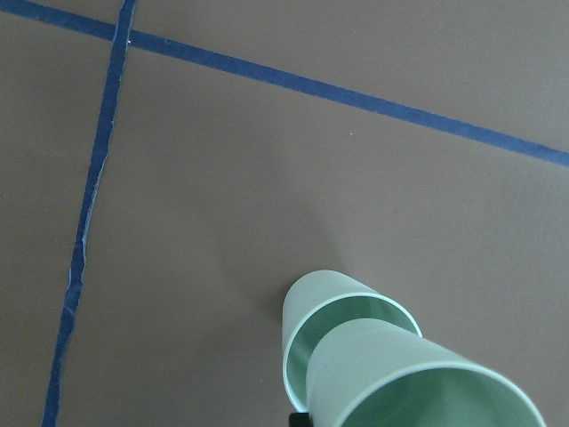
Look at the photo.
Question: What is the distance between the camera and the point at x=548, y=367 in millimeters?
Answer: 321 millimetres

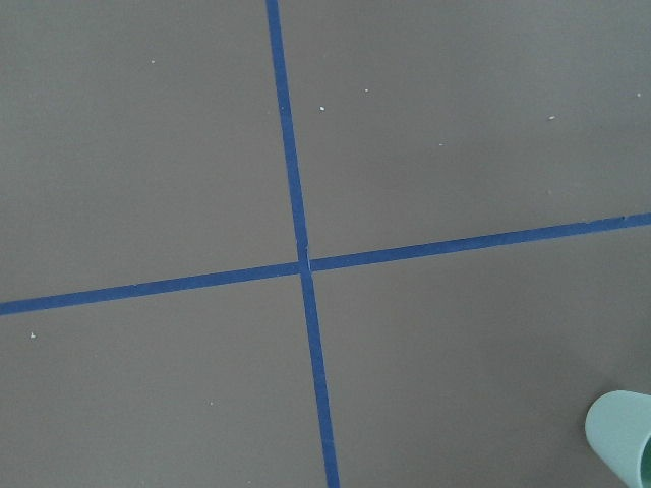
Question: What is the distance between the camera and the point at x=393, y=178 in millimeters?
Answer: 385 millimetres

